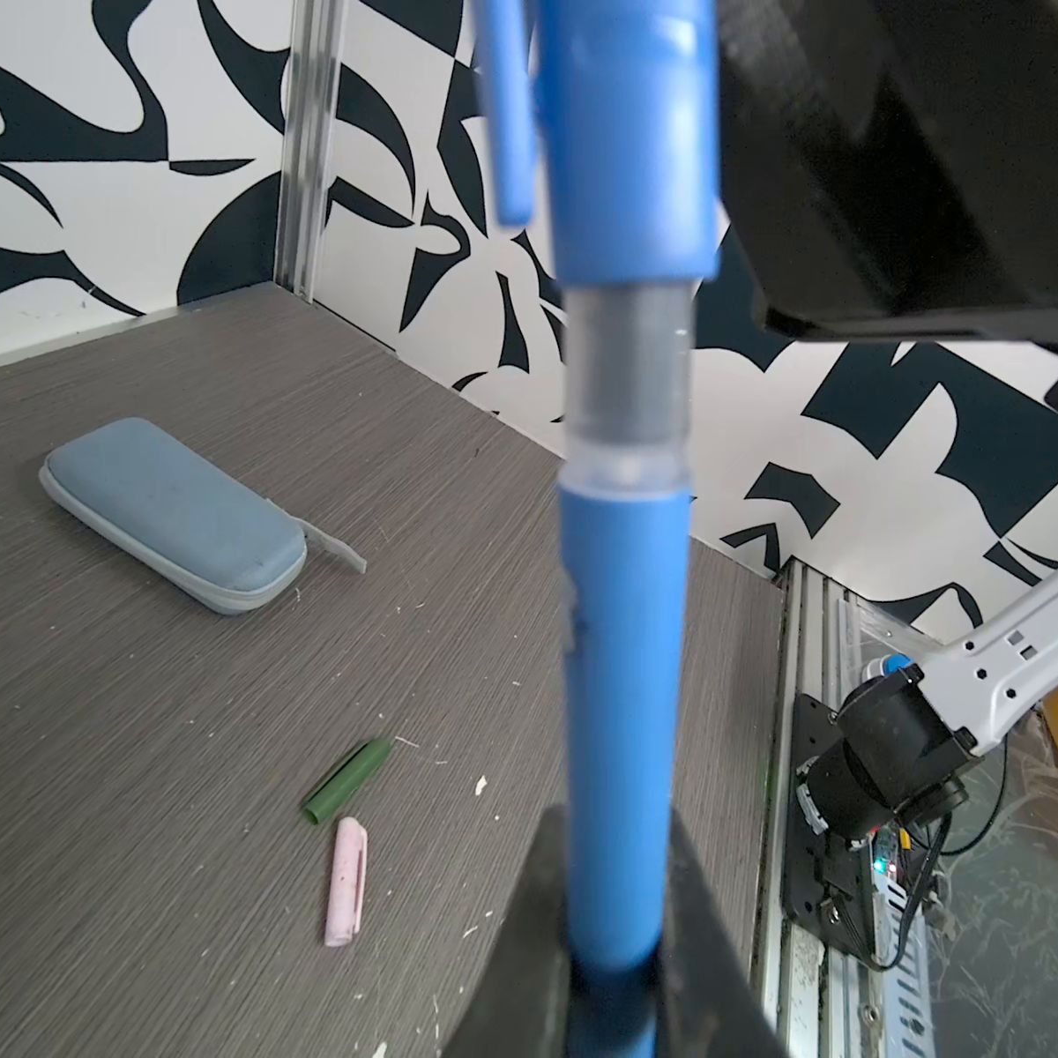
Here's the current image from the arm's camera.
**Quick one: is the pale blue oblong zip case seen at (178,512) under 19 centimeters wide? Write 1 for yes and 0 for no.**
1

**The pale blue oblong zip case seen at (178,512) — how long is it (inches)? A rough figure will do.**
7 inches

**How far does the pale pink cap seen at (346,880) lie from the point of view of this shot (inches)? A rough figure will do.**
13 inches

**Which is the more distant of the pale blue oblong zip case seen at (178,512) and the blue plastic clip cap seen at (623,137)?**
the pale blue oblong zip case

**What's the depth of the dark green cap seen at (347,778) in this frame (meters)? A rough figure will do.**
0.36 meters

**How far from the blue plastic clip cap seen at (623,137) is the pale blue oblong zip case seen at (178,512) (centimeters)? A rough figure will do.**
47 centimeters

